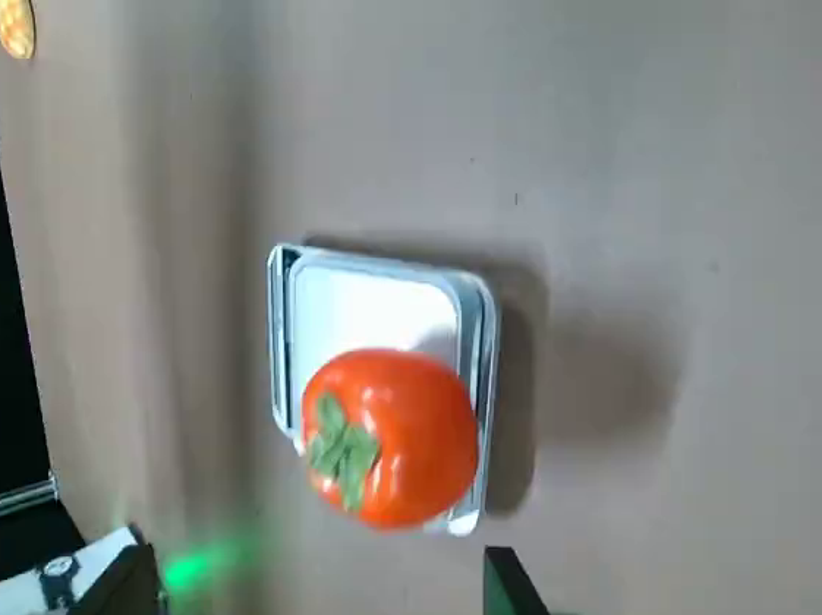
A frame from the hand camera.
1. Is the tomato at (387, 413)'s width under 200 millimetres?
Yes.
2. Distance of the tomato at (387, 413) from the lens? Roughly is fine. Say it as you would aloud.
Two hundred twenty-nine millimetres.
